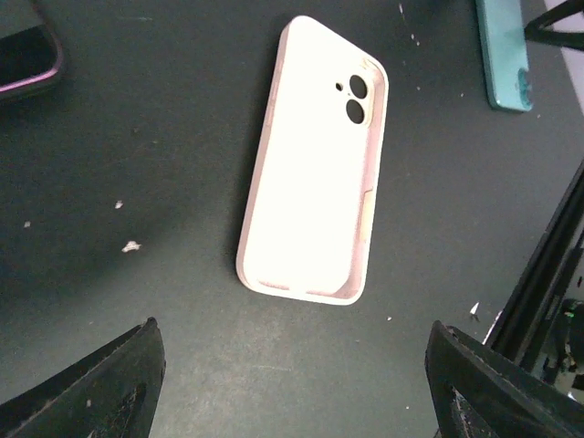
### Sideways, where's the phone case at 315,164 compared to the fingertips, in mm?
Right 11 millimeters

